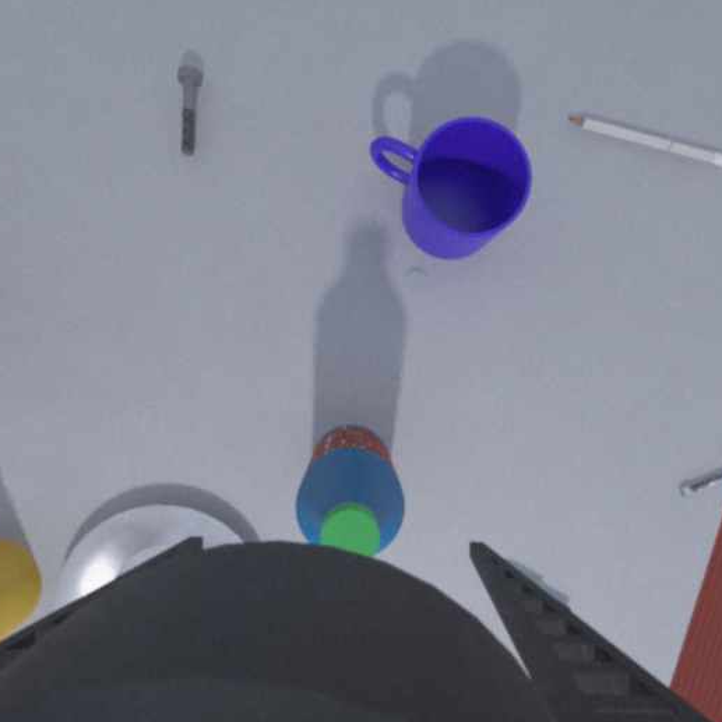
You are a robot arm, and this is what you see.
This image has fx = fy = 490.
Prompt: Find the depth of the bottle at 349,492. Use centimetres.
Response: 27.3 cm

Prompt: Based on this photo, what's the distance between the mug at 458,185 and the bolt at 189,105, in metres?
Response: 0.230 m

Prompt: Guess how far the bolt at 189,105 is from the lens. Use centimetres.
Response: 40.4 cm

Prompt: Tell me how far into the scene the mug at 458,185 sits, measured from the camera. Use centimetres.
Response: 41.8 cm

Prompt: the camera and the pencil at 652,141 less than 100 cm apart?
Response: yep

